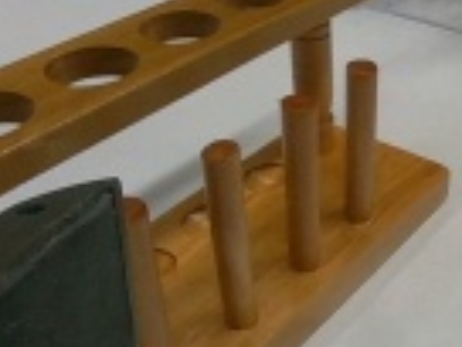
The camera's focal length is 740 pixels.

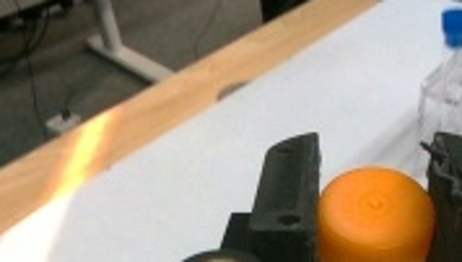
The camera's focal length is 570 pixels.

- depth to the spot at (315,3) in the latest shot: 676 mm.
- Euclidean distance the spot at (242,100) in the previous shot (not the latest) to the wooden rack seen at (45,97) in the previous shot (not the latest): 176 mm.
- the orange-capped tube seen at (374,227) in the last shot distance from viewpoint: 84 mm.
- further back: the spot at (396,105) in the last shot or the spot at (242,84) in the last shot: The spot at (242,84) in the last shot.
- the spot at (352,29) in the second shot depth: 568 mm.
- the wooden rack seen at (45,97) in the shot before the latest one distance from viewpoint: 187 mm.
